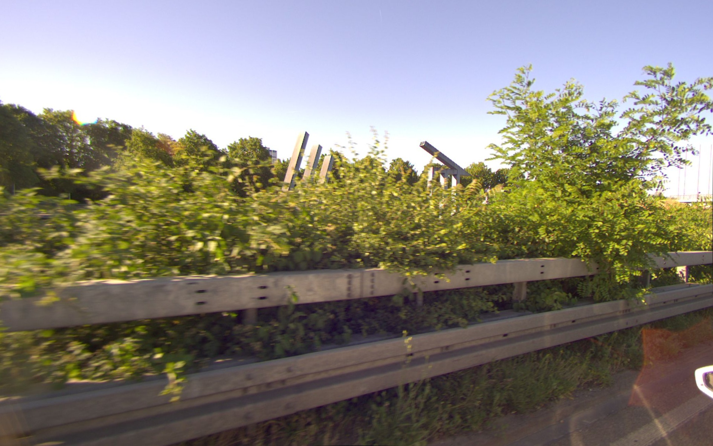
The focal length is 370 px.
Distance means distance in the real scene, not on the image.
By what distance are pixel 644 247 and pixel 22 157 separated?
154ft

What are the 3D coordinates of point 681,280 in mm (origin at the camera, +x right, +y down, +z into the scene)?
(4879, 792, 5542)

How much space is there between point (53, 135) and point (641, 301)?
93.4m

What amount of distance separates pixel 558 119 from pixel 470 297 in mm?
2329

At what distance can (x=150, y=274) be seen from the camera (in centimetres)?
201

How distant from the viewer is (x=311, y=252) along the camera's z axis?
2.47m

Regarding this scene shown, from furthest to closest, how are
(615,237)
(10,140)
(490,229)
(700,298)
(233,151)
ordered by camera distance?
(233,151) → (10,140) → (700,298) → (490,229) → (615,237)

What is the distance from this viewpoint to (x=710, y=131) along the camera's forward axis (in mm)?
3429

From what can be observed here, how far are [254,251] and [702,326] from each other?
234 inches

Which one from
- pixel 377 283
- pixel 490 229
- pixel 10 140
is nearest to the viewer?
pixel 377 283

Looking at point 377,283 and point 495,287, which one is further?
point 495,287

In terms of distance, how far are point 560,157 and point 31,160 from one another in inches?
1857

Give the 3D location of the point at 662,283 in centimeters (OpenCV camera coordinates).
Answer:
(448, 81, 540)

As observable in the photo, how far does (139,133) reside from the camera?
6054cm

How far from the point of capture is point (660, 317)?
4906 mm

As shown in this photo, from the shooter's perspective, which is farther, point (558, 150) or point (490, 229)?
point (490, 229)

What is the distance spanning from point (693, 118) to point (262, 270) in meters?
4.13

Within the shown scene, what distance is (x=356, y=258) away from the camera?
2744 mm

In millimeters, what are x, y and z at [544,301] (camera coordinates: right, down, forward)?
(1755, 691, 3466)

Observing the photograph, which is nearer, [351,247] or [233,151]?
[351,247]

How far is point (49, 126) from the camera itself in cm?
7062

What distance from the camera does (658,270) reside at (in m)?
5.98

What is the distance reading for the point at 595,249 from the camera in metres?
3.92
